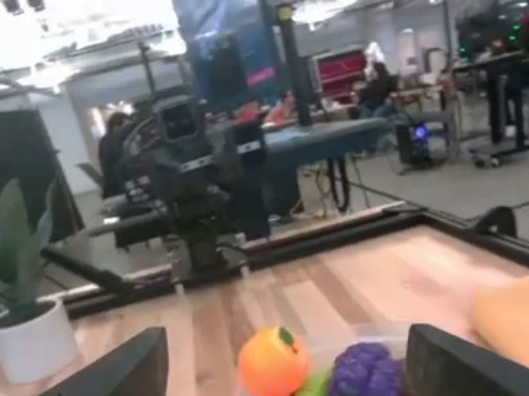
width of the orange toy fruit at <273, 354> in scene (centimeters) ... 5.4
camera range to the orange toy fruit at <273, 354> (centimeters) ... 34.9
